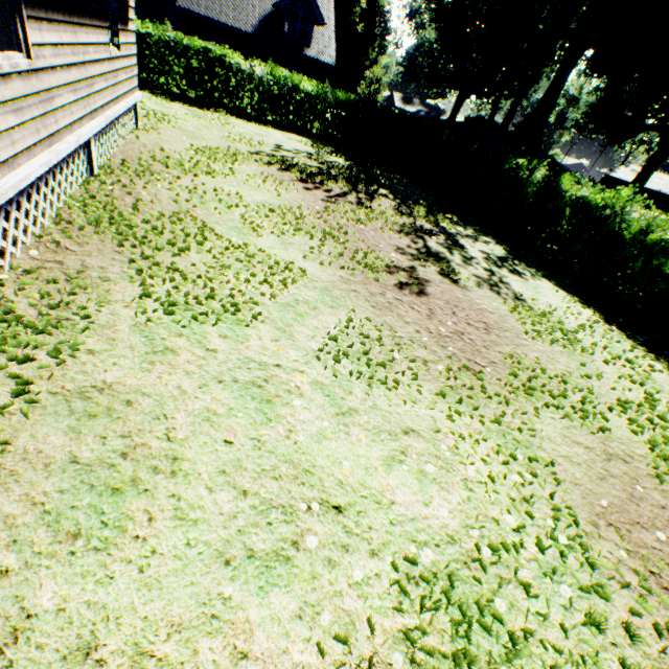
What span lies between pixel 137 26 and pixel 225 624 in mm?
20534

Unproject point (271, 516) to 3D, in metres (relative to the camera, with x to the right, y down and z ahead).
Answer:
(-0.47, 1.36, 2.49)

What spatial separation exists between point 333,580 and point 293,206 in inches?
298

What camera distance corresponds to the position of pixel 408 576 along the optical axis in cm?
242

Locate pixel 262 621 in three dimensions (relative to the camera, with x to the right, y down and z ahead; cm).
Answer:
(-43, 172, 201)

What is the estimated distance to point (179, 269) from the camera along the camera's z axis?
457cm

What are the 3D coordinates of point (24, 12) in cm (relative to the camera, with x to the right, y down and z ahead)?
(-337, -350, 363)

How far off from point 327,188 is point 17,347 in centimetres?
929

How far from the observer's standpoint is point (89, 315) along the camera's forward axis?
3.52m

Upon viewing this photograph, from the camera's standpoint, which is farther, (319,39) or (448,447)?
(319,39)

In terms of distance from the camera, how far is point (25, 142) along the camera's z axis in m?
3.83

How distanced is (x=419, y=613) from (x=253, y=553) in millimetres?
1181

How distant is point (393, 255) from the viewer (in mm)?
7379

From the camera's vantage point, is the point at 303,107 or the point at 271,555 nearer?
the point at 271,555

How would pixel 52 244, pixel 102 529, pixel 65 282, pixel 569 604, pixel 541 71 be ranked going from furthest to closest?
pixel 541 71
pixel 52 244
pixel 65 282
pixel 569 604
pixel 102 529

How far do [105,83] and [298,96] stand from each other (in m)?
13.2

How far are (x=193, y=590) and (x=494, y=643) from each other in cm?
199

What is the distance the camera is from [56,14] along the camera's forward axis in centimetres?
441

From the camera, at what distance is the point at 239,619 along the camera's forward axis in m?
1.99

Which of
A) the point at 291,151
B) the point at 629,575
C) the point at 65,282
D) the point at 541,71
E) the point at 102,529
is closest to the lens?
the point at 102,529

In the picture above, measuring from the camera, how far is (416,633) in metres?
2.16

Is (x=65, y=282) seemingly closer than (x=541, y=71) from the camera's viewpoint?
Yes

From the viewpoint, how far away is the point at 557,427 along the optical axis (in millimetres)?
4219
